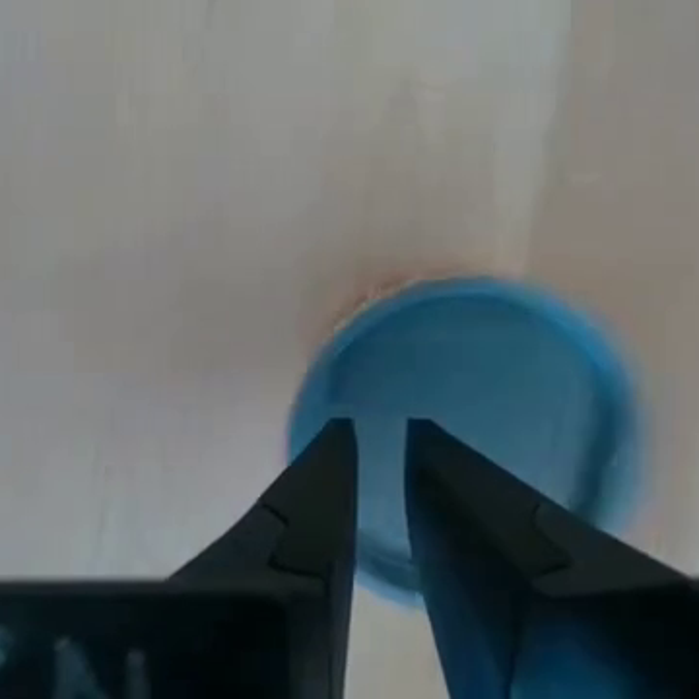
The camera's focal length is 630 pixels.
Input: Is the blurred blue round disc seen at (480, 420) left or right of the robot hand?
(A) right
(B) left
Output: A
Input: Please tell me the depth of the blurred blue round disc seen at (480, 420) as seen from the camera.
(A) 20.7 in
(B) 5.5 in
(C) 40.2 in
(D) 10.7 in
Output: B
